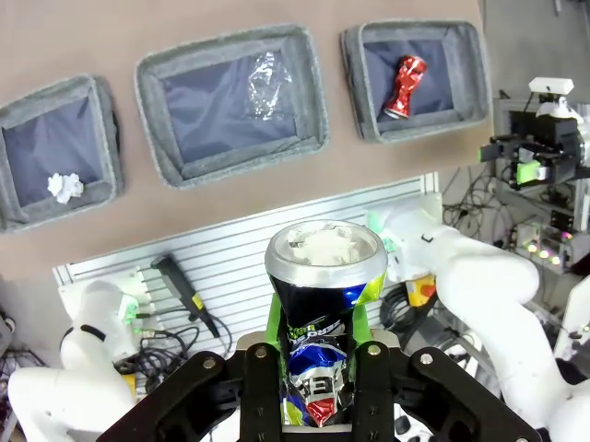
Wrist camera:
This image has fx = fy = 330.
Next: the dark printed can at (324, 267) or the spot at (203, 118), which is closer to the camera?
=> the dark printed can at (324, 267)
